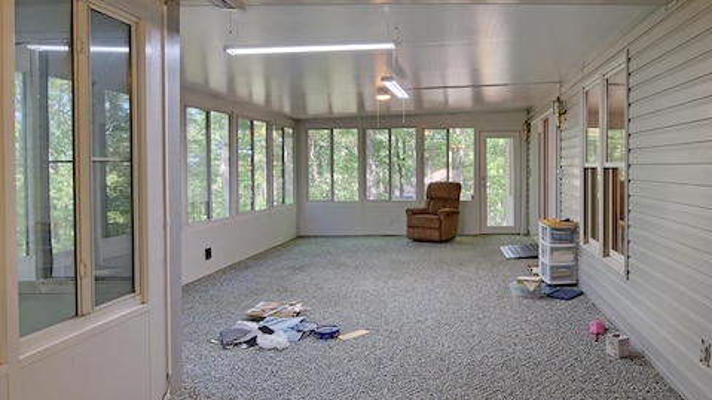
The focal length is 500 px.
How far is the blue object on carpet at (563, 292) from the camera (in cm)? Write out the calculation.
Edges: (544, 293), (583, 293)
Physical size ≈ 39.4 cm
Size in pixels = 583 − 544 = 39 px
Depth = focal length × physical size ÷ size in pixels = 500 × 39.4 ÷ 39 = 505.1 cm
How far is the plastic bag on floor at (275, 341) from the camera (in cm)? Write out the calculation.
Edges: (256, 342), (288, 339)
Physical size ≈ 23.6 cm
Size in pixels = √((288 − 256)² + (342 − 339)²) = 32 px
Depth = focal length × physical size ÷ size in pixels = 500 × 23.6 ÷ 32 = 368.8 cm
